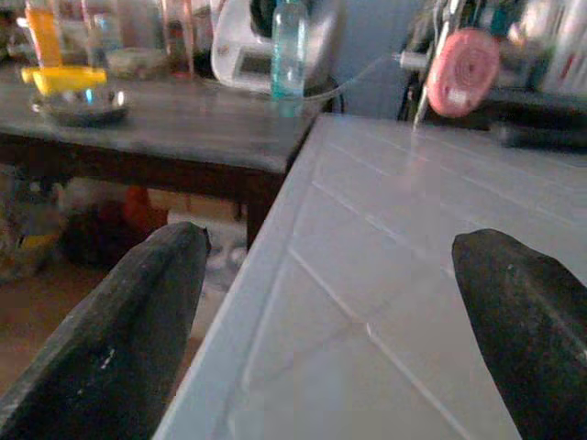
Q1. How far back from the lens is point x=41, y=105 (cm)?
A1. 62.4 cm.

Q2. Farther one, point x=292, y=84 or point x=388, y=313?
A2. Point x=292, y=84.

Q3. Kindly provide the distance between point x=388, y=313 and point x=306, y=247. Report lengths in cm.
A3. 9.6 cm.

